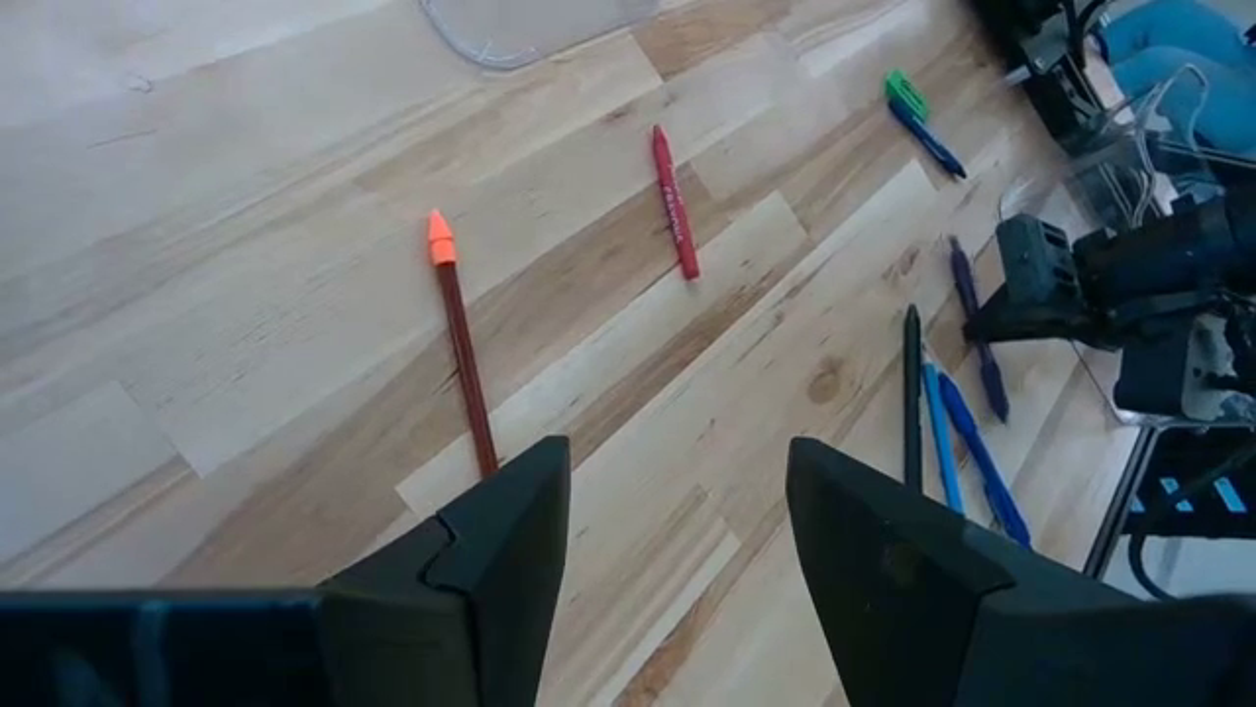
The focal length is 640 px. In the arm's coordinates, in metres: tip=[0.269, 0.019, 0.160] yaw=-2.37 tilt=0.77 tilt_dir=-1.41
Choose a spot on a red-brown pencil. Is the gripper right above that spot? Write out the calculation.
Red-brown pencil: at (462, 342)
Where the gripper would land: (449, 505)
Gap right in the picture ≈ 0.000 m
Gap up in the picture ≈ 0.068 m
Picture right, in the arm's axes = (cos(yaw), sin(yaw)) = (cos(-2.37), sin(-2.37)) = (-0.717, -0.697)
Picture up, in the arm's axes = (-sin(yaw), cos(yaw)) = (0.697, -0.717)
Move = gap right · picture right + gap up · picture up = 0.000 · (-0.717, -0.697) + 0.068 · (0.697, -0.717) = (0.047, -0.049) m
New position = tip + move = (0.269, 0.019) + (0.047, -0.049) = (0.316, -0.030) m
Distance to move = √(0.047² + (-0.049)²) = 0.068 m
Lined up (within 0.02 m)? 0.068 ≥ 0.02, so no
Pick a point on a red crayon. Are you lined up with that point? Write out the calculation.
Red crayon: at (672, 199)
Where the gripper would land: (449, 505)
Gap right in the picture ≈ 0.107 m
Gap up in the picture ≈ 0.163 m
Picture right, in the arm's axes = (cos(yaw), sin(yaw)) = (cos(-2.37), sin(-2.37)) = (-0.717, -0.697)
Picture up, in the arm's axes = (-sin(yaw), cos(yaw)) = (0.697, -0.717)
Move = gap right · picture right + gap up · picture up = 0.107 · (-0.717, -0.697) + 0.163 · (0.697, -0.717) = (0.037, -0.191) m
New position = tip + move = (0.269, 0.019) + (0.037, -0.191) = (0.306, -0.172) m
Distance to move = √(0.037² + (-0.191)²) = 0.195 m
Lined up (within 0.02 m)? 0.195 ≥ 0.02, so no
